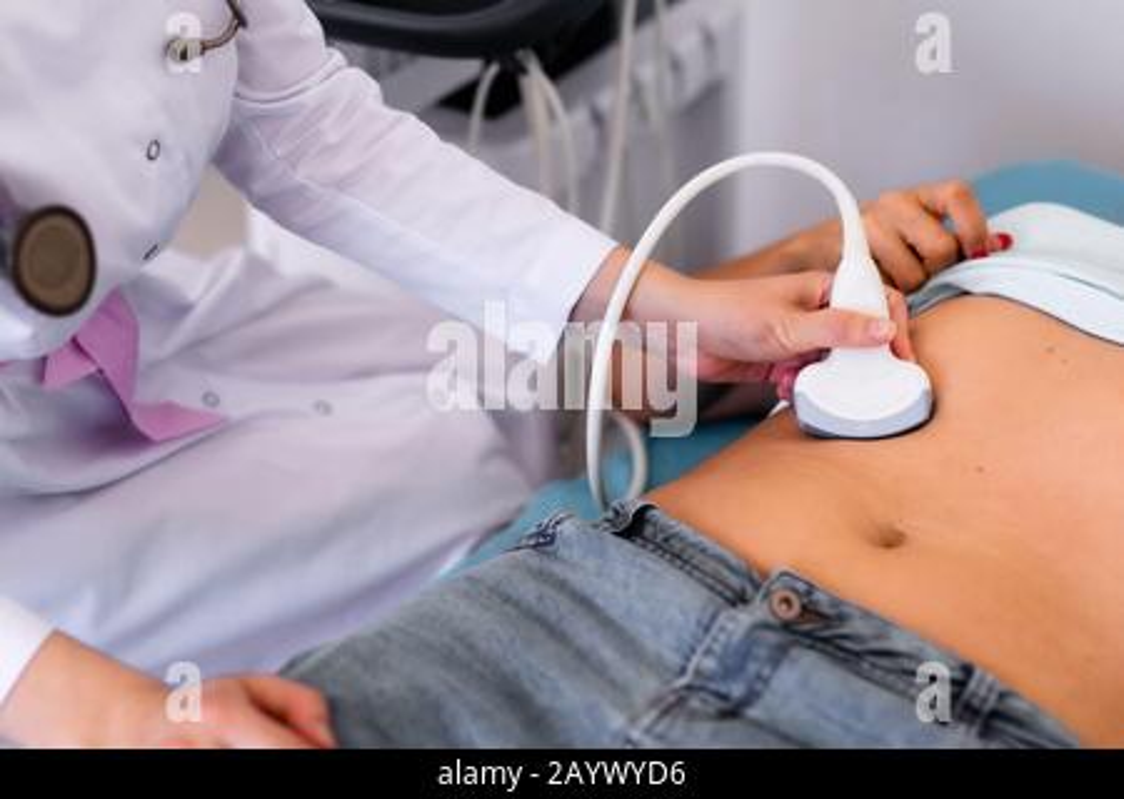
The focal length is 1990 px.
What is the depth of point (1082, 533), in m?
1.093
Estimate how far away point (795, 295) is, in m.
1.168
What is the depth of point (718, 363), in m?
1.223
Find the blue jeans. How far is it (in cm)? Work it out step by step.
Pixel: (655, 660)
Opposite edges: (288, 667), (1075, 742)
Apparent span = √((1075 - 288)² + (742 - 667)²) = 791 px
True span ≈ 38.0 cm
Distance = focal length × true span / apparent span = 1990 × 38.0 / 791 = 95.6 cm
